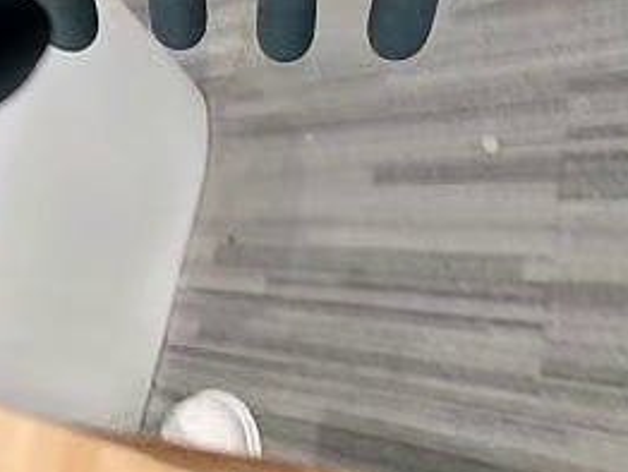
How far back is point 375,264 relative to point 521,463, as seen by the camera? Answer in centimeters. Answer: 13.3
How far are point 336,454 and point 521,463 from each other? Answer in centimeters. Answer: 17.7
Give me the range from the camera to point 116,444. Answer in centimeters. Answer: 37.1
